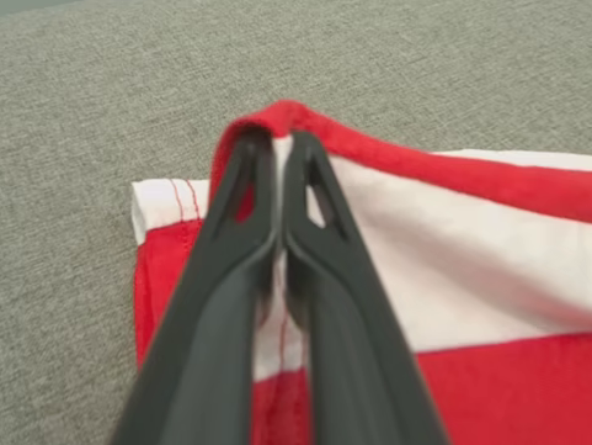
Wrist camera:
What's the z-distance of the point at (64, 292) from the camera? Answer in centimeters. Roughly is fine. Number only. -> 15
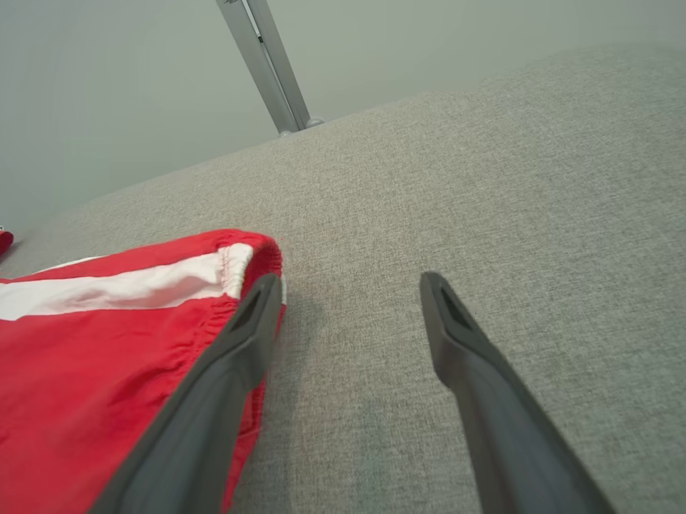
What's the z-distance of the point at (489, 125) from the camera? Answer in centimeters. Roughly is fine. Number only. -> 25
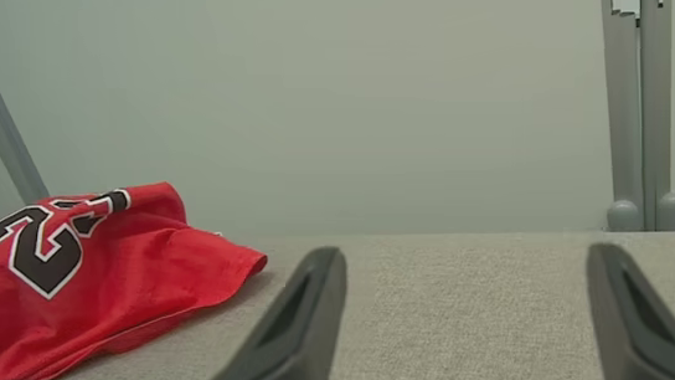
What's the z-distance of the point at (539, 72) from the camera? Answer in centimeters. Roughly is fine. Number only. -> 63
